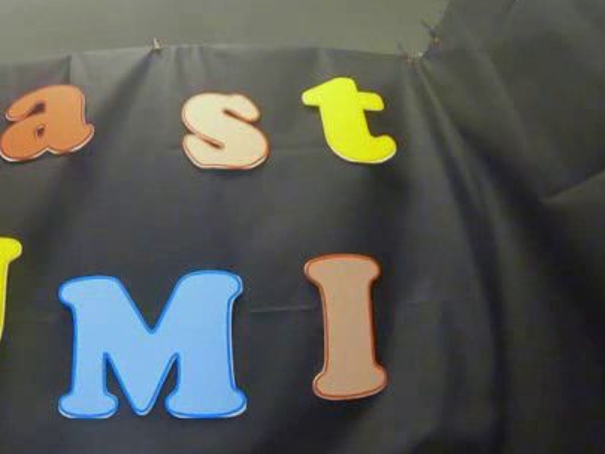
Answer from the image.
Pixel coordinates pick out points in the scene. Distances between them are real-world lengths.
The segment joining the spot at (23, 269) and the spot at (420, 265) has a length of 79.5 cm.
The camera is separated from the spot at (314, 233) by 98.3 cm.
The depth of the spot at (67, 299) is 80.5 cm.
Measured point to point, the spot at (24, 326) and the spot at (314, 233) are 59.7 cm apart.
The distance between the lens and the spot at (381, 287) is 96.4 cm.
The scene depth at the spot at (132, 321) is 81.7 cm.
